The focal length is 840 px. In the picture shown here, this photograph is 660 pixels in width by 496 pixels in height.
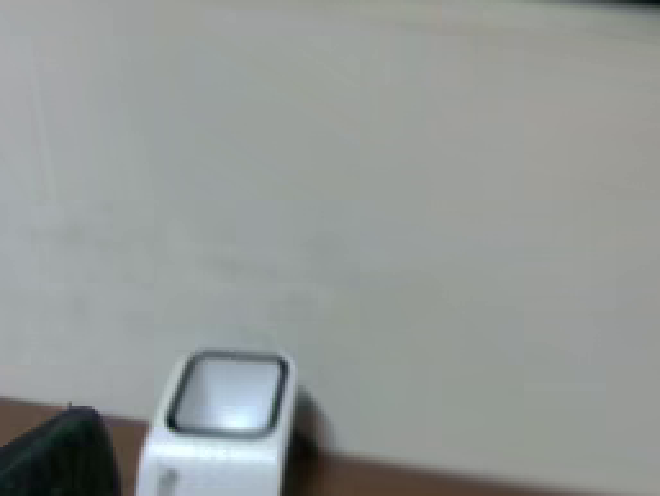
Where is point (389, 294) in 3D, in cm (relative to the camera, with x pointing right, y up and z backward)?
(4.8, -3.5, -65.0)

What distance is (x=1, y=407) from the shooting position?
30.01 inches

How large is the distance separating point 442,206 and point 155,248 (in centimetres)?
23.2

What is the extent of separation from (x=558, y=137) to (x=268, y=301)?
260 millimetres

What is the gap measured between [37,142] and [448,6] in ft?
1.128

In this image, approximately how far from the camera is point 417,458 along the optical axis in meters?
0.675

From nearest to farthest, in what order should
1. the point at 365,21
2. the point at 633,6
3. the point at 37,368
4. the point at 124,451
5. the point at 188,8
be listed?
the point at 633,6
the point at 365,21
the point at 188,8
the point at 124,451
the point at 37,368

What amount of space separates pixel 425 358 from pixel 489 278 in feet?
0.268

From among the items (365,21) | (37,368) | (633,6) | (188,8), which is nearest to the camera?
(633,6)

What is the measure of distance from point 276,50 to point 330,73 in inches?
1.75

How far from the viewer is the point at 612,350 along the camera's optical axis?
0.606 meters

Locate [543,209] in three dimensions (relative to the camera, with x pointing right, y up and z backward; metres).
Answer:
(0.157, 0.027, -0.598)

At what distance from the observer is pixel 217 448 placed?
55.9 centimetres

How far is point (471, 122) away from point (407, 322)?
16.3 centimetres

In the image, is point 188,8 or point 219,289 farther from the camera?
point 219,289

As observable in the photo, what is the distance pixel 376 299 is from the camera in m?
0.654

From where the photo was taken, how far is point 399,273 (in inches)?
25.37

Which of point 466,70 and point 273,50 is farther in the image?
point 273,50

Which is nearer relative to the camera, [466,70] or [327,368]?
[466,70]

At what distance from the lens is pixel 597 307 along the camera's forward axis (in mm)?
602

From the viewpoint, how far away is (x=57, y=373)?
2.476 ft

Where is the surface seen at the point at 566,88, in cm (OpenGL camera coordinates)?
(16.8, 11.3, -57.2)

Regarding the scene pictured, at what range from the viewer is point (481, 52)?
0.585 meters
